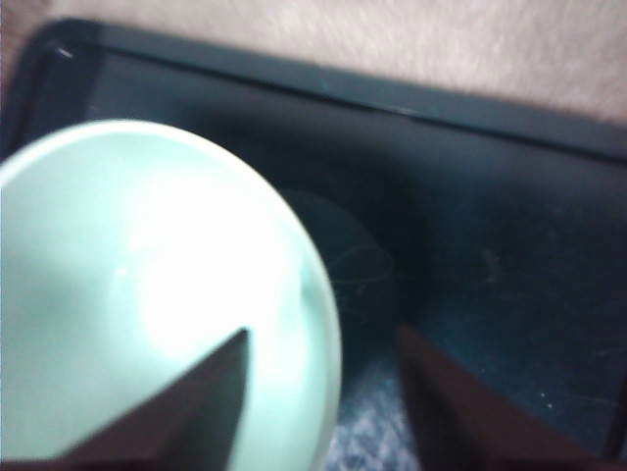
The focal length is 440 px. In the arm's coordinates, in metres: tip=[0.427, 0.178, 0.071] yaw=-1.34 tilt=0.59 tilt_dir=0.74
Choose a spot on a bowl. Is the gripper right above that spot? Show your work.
Bowl: at (146, 294)
Going straight down, the gripper lands at: (324, 340)
Error right in the image ≈ -0.075 m
Error up in the image ≈ 0.012 m
Image right, in the arm's axes = (cos(yaw), sin(yaw)) = (cos(-1.34), sin(-1.34)) = (0.229, -0.973)
Image up, in the arm's axes = (-sin(yaw), cos(yaw)) = (0.973, 0.229)
Move = error right × image right + error up × image up = -0.075 × (0.229, -0.973) + 0.012 × (0.973, 0.229) = (-0.005, 0.076) m
New position = tip + move = (0.427, 0.178) + (-0.005, 0.076) = (0.422, 0.254) m
Length of the move = √((-0.005)² + 0.076²) = 0.076 m
Lined up (within 0.02 m)? 0.076 ≥ 0.02, so no
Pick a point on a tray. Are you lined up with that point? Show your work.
Tray: at (469, 236)
Going straight down, the gripper lands at: (324, 340)
Error right in the image ≈ 0.039 m
Error up in the image ≈ 0.032 m
Image right, in the arm's axes = (cos(yaw), sin(yaw)) = (cos(-1.34), sin(-1.34)) = (0.229, -0.973)
Image up, in the arm's axes = (-sin(yaw), cos(yaw)) = (0.973, 0.229)
Move = error right × image right + error up × image up = 0.039 × (0.229, -0.973) + 0.032 × (0.973, 0.229) = (0.040, -0.031) m
New position = tip + move = (0.427, 0.178) + (0.040, -0.031) = (0.467, 0.147) m
Length of the move = √(0.040² + (-0.031)²) = 0.051 m
Lined up (within 0.02 m)? 0.051 ≥ 0.02, so no
